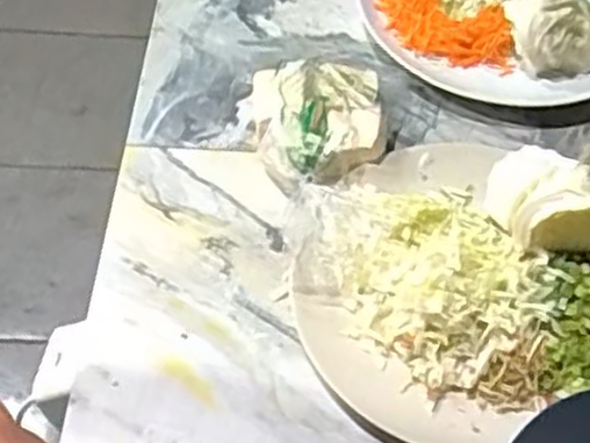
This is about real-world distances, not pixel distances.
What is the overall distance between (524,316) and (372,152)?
180 millimetres

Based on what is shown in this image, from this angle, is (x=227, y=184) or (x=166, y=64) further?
(x=166, y=64)

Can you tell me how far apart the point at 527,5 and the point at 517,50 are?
0.039 m

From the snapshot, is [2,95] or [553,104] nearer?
[553,104]

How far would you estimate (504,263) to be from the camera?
59.7cm

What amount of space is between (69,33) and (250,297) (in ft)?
5.588

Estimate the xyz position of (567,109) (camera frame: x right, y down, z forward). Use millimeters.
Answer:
(228, -94, 708)

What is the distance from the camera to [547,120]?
0.716m

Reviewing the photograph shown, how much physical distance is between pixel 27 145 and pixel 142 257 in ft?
4.523

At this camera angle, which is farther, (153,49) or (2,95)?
(2,95)

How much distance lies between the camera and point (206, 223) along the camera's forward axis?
0.664 m

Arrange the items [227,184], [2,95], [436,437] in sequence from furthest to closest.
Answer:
[2,95]
[227,184]
[436,437]

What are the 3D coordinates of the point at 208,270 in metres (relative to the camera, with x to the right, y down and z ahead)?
(-0.063, 0.036, 0.639)

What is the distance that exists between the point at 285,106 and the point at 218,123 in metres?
0.066

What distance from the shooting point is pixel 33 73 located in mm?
2135

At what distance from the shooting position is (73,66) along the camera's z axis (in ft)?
6.964

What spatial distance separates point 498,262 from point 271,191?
0.187 m

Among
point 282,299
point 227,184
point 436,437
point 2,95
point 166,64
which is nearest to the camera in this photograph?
point 436,437

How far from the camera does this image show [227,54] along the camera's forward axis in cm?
76.4

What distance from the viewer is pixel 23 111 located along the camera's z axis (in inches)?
79.48

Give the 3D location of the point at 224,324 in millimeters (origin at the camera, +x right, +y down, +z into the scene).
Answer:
(-49, 72, 611)

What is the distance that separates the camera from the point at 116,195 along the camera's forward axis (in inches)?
26.60

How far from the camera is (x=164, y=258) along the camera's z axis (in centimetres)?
64.3
